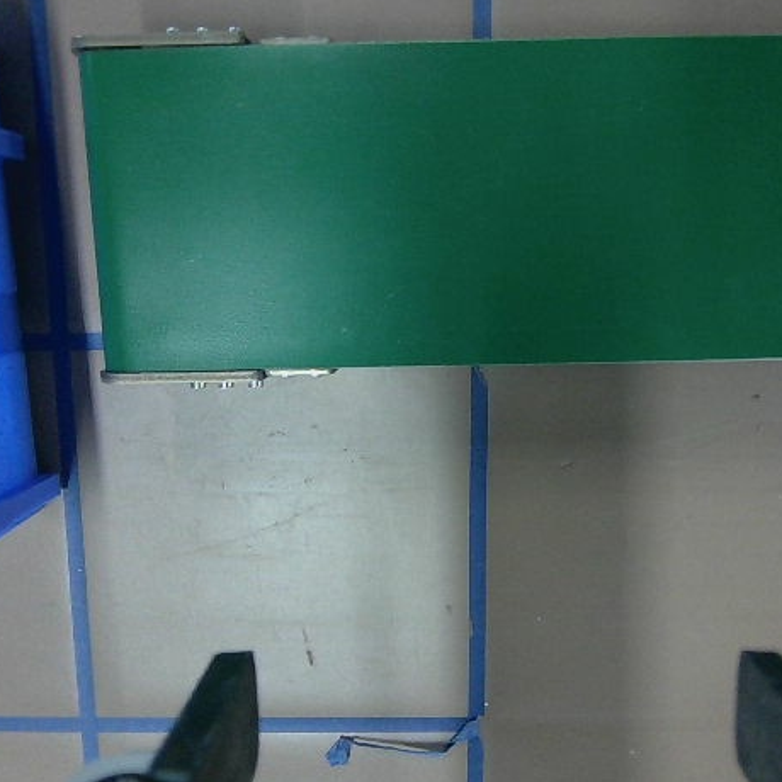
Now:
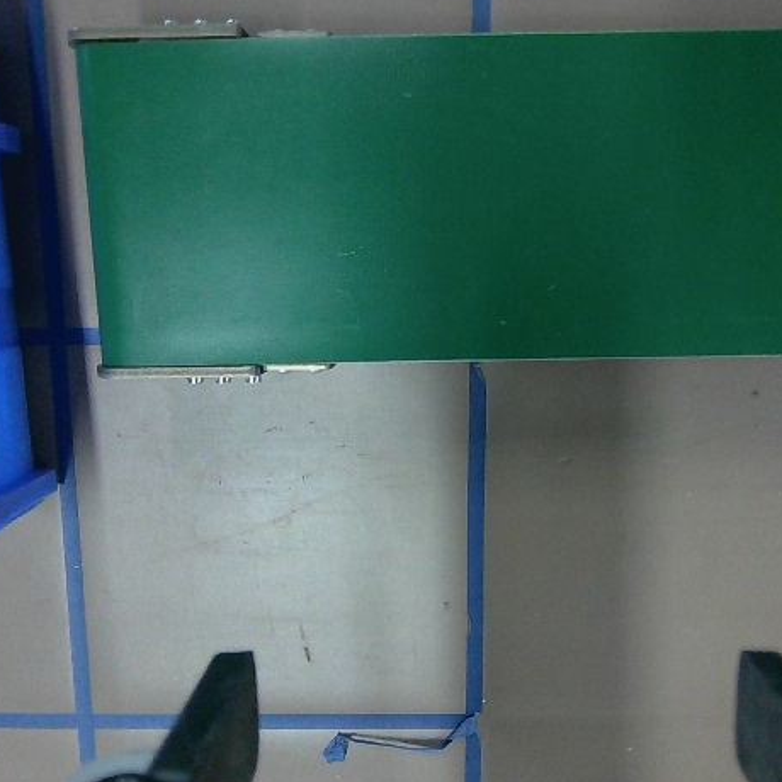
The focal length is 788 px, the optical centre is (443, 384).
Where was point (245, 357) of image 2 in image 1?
[247, 362]
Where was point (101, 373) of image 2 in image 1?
[104, 378]
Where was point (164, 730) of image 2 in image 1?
[165, 732]
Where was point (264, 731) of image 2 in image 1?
[266, 734]
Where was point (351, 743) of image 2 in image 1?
[353, 746]
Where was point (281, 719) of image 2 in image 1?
[283, 723]
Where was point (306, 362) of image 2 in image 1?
[308, 367]
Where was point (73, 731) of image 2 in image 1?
[77, 735]
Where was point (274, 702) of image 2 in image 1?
[276, 706]
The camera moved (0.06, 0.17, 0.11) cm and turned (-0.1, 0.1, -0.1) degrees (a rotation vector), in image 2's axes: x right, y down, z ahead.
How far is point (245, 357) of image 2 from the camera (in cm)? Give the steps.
Same point in image 1: (247, 362)
Lens distortion: small
With the camera's turn undone = (247, 362) rotated by (0.1, -0.1, 0.1) degrees = (246, 360)
Shift in y = 360 − 357 = 3 px, too small to triangulate
Depth by eye ≈ 38.2 cm
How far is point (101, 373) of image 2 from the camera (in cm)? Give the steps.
Same point in image 1: (104, 378)
Lens distortion: small
With the camera's turn undone = (104, 378) rotated by (0.1, -0.1, 0.1) degrees = (102, 376)
Shift in y = 376 − 373 = 3 px, too small to triangulate
Depth by eye ≈ 38.5 cm
